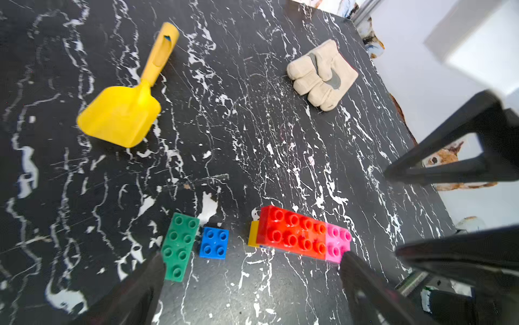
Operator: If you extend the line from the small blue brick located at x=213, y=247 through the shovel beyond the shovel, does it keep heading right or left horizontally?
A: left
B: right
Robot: A: left
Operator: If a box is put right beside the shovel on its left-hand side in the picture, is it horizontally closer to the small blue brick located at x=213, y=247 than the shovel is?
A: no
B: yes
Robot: A: no
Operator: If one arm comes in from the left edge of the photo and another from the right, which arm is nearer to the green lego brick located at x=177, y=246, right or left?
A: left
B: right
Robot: A: left
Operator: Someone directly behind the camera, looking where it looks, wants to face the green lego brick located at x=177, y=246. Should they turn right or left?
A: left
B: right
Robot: A: left
